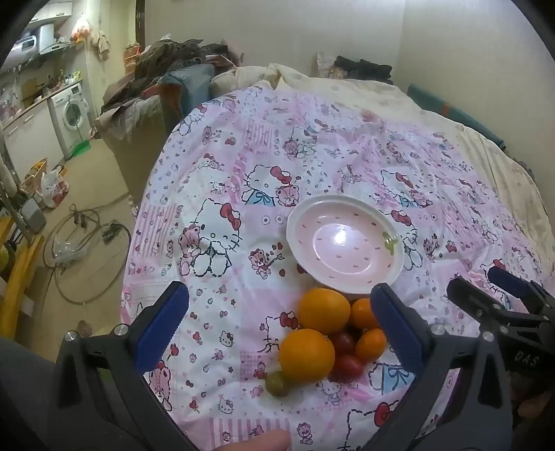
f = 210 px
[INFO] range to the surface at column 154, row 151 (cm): 67.4
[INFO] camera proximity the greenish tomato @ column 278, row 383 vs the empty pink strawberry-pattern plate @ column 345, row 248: greenish tomato
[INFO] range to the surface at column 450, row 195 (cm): 43.5
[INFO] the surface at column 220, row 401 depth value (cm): 15.6
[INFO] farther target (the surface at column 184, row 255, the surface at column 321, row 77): surface at column 321, row 77
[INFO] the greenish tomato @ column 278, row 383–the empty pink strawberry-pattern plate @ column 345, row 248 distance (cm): 23.2
